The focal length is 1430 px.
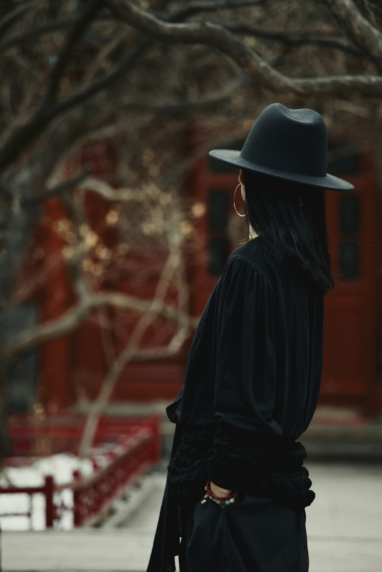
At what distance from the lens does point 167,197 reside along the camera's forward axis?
1745 centimetres

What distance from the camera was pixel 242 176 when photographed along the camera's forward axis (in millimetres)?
4320

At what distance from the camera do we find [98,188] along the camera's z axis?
54.4 feet

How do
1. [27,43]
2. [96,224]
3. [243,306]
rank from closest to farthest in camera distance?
[243,306] → [27,43] → [96,224]

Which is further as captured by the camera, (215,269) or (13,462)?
(215,269)

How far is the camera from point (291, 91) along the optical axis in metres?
7.12

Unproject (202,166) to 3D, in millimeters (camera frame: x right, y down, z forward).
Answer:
(173, -1828, 21906)

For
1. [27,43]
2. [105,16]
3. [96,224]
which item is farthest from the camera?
[96,224]

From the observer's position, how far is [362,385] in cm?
2139

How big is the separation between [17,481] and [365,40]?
11039mm

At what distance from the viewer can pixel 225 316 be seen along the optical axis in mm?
3975

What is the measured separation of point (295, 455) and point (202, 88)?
16.5m

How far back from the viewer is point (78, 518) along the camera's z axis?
12359mm

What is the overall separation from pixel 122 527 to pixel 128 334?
8268mm

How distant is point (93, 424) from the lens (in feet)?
56.7

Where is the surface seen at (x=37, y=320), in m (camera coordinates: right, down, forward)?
(-2.31, 0.52, 21.44)

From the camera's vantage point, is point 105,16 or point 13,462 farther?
point 13,462

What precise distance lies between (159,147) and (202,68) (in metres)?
2.65

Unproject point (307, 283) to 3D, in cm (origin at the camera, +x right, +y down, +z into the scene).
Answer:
(35, -1, 431)

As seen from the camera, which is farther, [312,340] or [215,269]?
[215,269]

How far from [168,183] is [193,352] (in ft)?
54.2

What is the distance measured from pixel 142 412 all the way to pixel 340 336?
3.22 metres

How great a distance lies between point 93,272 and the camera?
1861 centimetres
